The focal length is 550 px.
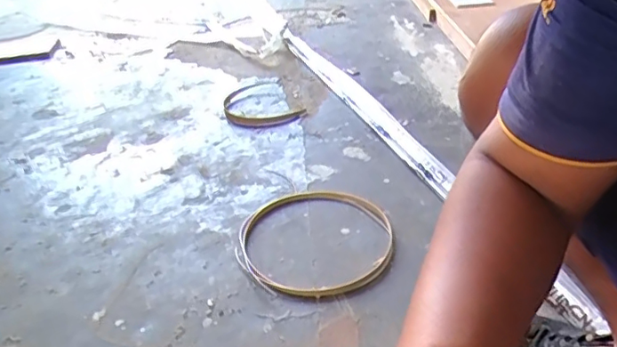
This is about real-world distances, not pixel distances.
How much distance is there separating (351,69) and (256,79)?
0.276 m

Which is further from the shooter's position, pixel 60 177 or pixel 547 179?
pixel 60 177

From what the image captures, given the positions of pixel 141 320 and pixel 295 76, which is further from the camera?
pixel 295 76

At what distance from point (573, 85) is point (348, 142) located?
0.896 metres

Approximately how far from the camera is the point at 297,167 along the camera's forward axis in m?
1.141

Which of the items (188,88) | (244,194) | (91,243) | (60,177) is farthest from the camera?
(188,88)

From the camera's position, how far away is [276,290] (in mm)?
826

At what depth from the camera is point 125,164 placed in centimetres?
120.8

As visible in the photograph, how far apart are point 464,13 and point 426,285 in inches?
63.56

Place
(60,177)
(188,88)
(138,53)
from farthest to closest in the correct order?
1. (138,53)
2. (188,88)
3. (60,177)

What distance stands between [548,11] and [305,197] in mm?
737

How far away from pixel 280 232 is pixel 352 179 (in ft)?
0.669

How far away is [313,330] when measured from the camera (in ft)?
2.459

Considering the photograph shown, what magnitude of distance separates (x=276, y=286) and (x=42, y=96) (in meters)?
1.160

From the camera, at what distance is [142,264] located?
35.25 inches

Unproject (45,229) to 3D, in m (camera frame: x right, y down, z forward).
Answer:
(-0.477, 0.101, 1.007)

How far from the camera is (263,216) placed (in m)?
0.981

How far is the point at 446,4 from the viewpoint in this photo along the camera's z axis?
1.993 metres

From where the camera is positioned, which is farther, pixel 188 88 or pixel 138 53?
pixel 138 53

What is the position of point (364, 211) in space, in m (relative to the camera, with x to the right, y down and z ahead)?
(0.098, 0.067, 0.981)

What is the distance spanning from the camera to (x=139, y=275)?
34.42 inches

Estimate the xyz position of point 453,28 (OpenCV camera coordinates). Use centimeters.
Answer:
(47.7, -47.4, 181.6)

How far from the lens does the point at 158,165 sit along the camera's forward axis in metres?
1.187
